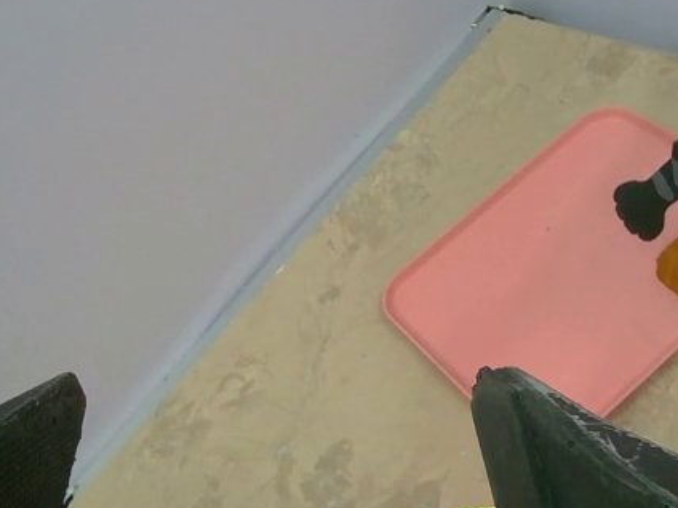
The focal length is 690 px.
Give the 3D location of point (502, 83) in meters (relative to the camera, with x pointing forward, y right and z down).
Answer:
(0.751, 0.177, -0.184)

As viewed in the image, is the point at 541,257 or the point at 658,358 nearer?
the point at 658,358

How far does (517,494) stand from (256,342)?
1.836 ft

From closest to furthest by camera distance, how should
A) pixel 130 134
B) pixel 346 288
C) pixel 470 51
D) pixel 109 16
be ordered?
1. pixel 109 16
2. pixel 130 134
3. pixel 346 288
4. pixel 470 51

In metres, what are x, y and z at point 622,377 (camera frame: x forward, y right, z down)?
(0.534, 0.220, 0.096)

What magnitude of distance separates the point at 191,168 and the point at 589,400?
1.294 feet

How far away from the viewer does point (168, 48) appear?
573mm

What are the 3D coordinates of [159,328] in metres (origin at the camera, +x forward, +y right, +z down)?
(0.674, -0.178, 0.074)

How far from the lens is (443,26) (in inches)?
31.42

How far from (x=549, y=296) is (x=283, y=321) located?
0.817 ft

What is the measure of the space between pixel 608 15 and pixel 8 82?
616mm

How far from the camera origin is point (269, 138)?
26.83 inches

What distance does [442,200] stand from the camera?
2.261 feet

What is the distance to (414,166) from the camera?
72.6cm

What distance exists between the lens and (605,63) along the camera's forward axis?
71.9 centimetres

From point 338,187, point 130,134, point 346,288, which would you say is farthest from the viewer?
point 338,187

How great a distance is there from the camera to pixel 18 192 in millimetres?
530

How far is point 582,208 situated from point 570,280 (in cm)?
7.6

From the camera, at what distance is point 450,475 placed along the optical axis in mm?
537

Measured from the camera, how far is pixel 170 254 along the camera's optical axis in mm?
650

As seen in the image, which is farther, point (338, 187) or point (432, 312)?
point (338, 187)

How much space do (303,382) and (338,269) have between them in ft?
0.401

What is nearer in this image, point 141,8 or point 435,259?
point 141,8
